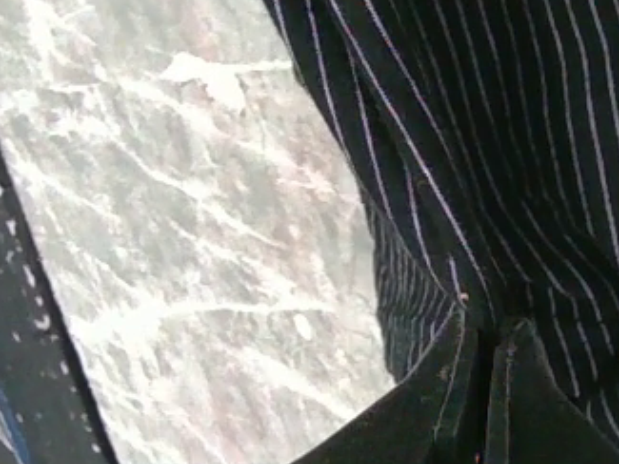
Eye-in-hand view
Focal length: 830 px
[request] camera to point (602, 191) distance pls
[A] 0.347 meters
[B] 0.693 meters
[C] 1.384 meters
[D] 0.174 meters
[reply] D
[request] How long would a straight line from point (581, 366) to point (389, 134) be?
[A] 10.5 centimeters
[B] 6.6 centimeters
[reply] B
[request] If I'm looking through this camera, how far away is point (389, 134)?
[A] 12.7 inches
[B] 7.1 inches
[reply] B
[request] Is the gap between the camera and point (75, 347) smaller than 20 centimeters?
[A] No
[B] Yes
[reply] A
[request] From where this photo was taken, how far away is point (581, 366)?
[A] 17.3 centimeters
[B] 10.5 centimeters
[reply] A
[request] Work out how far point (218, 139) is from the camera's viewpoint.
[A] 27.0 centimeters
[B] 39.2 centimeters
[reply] A
